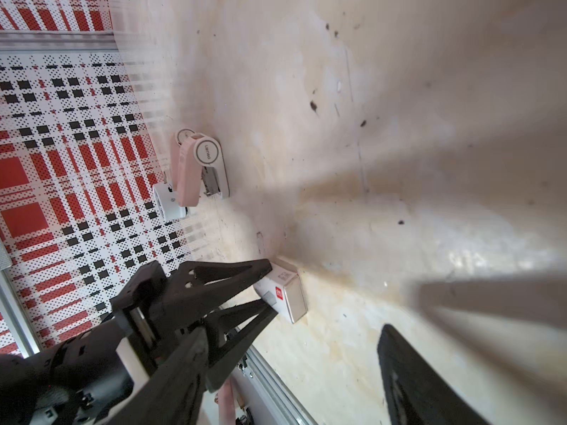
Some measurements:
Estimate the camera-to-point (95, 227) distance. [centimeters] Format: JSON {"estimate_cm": 71.2}
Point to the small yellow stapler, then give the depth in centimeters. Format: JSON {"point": null, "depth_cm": null}
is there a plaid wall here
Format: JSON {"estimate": true}
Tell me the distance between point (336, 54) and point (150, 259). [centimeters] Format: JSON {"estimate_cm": 84.7}
